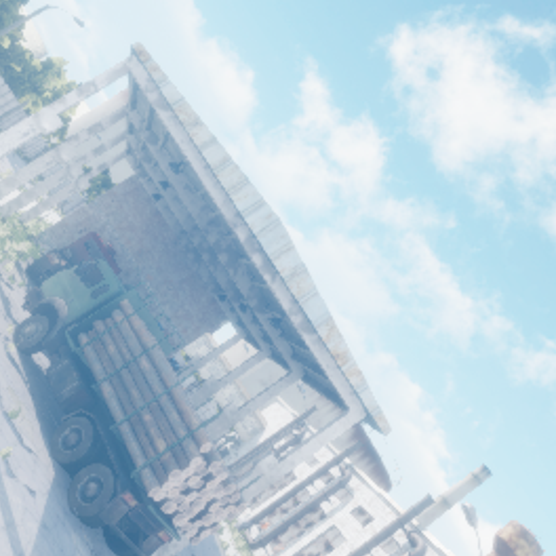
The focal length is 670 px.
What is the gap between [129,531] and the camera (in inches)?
705

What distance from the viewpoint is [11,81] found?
199 feet

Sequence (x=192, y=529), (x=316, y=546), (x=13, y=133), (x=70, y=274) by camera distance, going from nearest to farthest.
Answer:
1. (x=192, y=529)
2. (x=13, y=133)
3. (x=70, y=274)
4. (x=316, y=546)

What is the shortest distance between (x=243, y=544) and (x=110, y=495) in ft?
138

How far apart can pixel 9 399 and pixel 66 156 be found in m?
13.0

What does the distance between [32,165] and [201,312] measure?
1779 centimetres

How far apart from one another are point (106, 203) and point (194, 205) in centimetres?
1435

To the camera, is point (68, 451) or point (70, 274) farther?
point (70, 274)

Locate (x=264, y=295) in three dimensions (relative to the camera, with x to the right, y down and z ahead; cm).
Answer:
(-80, 56, 2882)

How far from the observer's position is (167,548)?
21250 millimetres

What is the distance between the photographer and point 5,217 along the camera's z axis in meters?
31.8

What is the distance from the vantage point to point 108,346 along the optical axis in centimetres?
1891

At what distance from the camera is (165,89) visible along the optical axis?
20.2 m

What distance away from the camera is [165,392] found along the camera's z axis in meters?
17.4

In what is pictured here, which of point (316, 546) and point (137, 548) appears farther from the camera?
point (316, 546)

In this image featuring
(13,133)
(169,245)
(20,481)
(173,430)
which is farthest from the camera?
(169,245)

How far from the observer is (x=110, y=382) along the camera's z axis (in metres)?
18.4

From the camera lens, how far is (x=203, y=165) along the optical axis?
21014 millimetres

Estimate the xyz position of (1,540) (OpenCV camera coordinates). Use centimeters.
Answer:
(-473, 431, 1155)

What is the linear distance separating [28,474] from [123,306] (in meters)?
6.03

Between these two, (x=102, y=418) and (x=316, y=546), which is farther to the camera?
(x=316, y=546)

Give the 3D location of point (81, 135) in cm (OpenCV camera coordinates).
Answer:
(-832, -597, 2671)

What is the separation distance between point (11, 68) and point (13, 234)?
123 feet
